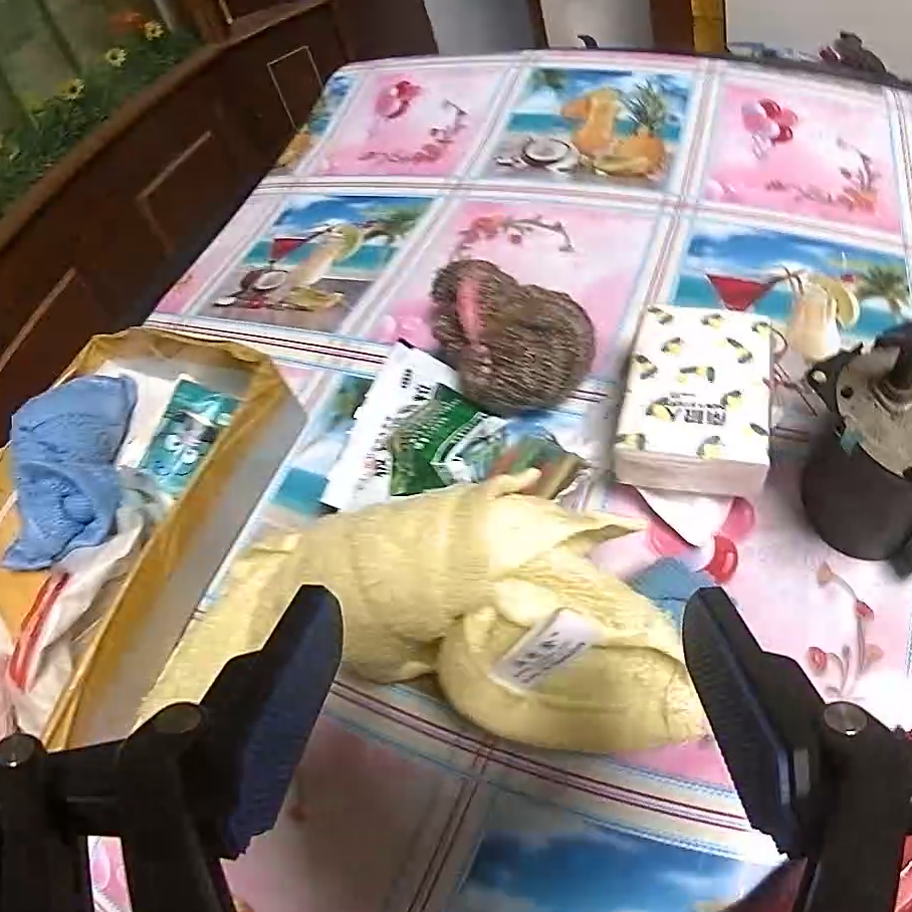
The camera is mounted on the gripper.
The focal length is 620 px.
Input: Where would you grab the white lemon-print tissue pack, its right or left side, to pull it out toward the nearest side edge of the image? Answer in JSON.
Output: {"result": "right"}
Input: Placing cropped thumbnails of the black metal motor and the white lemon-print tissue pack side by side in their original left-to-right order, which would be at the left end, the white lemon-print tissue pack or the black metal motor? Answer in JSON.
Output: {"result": "the white lemon-print tissue pack"}
